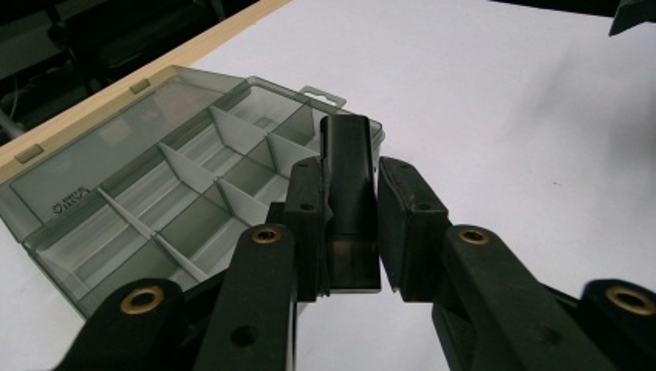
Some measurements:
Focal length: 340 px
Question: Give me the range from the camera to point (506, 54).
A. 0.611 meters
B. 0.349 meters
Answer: B

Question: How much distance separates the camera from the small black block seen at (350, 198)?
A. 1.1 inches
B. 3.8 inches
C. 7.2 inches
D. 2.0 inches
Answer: B

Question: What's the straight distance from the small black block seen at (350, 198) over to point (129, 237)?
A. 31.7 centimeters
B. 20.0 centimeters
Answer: B

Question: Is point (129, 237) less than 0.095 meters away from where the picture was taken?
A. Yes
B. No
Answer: B

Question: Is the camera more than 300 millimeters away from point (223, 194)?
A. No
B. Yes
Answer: A

